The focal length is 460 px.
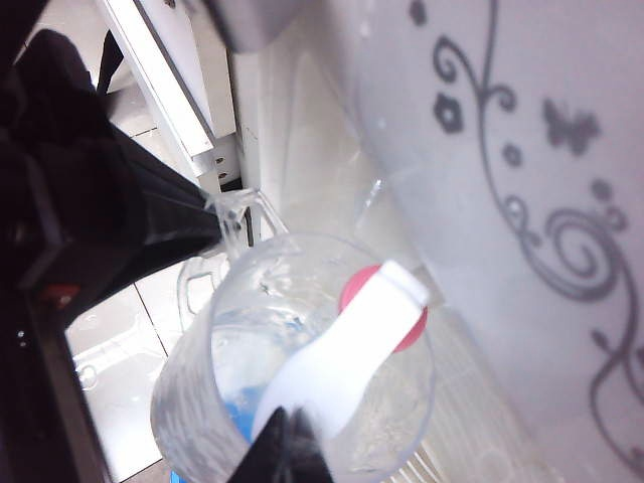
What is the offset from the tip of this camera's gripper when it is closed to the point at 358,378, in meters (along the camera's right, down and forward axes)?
(0.016, -0.005, 0.009)

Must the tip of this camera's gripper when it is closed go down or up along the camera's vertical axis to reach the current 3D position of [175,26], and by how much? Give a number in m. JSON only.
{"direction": "up", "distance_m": 0.180}

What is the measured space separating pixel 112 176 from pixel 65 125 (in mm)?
17

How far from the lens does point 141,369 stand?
976 mm

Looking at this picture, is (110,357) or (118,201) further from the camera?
(110,357)

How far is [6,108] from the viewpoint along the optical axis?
0.11m

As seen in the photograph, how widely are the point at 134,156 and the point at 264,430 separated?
0.09 metres

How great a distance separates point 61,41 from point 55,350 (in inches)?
3.13

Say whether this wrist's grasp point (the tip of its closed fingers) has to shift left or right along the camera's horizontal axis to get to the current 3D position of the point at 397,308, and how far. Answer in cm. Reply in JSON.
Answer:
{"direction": "right", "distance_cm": 2.6}

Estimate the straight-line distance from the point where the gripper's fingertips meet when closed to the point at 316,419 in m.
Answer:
0.007

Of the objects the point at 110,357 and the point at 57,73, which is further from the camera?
the point at 110,357

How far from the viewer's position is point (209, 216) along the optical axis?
0.497ft

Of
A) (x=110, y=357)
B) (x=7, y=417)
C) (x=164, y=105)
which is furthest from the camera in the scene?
(x=110, y=357)

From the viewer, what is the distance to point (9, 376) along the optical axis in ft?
0.29

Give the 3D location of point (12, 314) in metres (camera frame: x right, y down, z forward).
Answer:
(-0.062, 0.015, 0.090)

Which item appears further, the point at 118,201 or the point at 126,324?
the point at 126,324

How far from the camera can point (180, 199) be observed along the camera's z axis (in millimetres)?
148

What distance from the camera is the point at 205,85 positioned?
12.80 inches

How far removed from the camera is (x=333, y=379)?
0.10 metres

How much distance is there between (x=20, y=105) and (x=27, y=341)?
0.187 feet

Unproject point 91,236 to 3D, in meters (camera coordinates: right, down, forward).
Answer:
(-0.047, -0.001, 0.091)

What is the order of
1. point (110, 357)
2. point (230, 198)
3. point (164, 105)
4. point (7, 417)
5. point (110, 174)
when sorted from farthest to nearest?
point (110, 357) → point (164, 105) → point (230, 198) → point (110, 174) → point (7, 417)

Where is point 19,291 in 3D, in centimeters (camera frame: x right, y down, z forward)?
(-5.9, 1.0, 8.8)

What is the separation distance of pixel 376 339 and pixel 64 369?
7.0cm

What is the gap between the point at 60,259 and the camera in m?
0.09

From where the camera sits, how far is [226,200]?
0.16m
